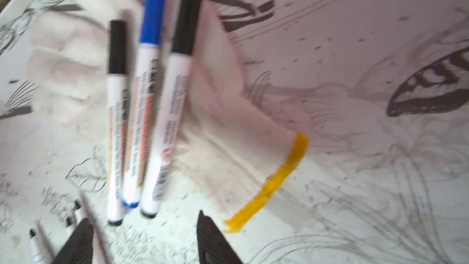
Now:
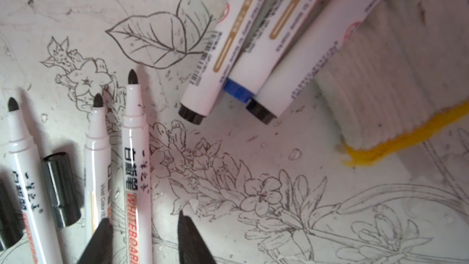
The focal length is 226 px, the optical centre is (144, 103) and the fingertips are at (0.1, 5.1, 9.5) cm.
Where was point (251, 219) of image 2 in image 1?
out of view
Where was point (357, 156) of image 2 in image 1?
[230, 225]
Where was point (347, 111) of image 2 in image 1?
[206, 194]
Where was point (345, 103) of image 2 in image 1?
[205, 189]
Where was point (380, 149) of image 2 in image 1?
[238, 218]
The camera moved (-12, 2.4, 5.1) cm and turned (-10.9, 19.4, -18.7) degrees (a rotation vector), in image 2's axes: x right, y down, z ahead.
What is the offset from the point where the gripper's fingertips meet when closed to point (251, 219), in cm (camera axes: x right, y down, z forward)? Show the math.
Match in image 1: out of view, so can't triangulate
Estimated depth ~ 12.4 cm
Right of the camera ~ 5.9 cm
Down from the camera ~ 5.9 cm
Offset = (right, down, depth) - fingertips = (5.9, 5.9, 12.4) - (0.1, 5.1, 9.5) = (5.8, 0.8, 2.9) cm
Between the fingers? no
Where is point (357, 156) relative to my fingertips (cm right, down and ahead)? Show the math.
Match in image 1: (230, 225)
Lens distortion: small
With the camera's turn undone = (230, 225) rotated by (10.9, -19.4, 18.7) degrees = (116, 178)
Parallax in x = 116 - 357 = -241 px
Pixels from centre = 116 - 144 = -28 px
Depth = (focal length * move right - pixels from centre * move ahead) / parallax = (226 * (-12) - (-28) * 5.1) / (-241) = (-2712 - (-142.8)) / (-241) = -2569.2 / (-241) = 10.7 cm
Right of the camera = (x - centre x) * depth / focal length = (357 - 144) * 10.7 / 226 = 10.1 cm
Down from the camera = (y - centre y) * depth / focal length = (156 - 103) * 10.7 / 226 = 2.5 cm
Offset = (right, down, depth) - fingertips = (10.1, 2.5, 10.7) - (0.1, 5.1, 9.5) = (10.0, -2.6, 1.2) cm
Between the fingers? no
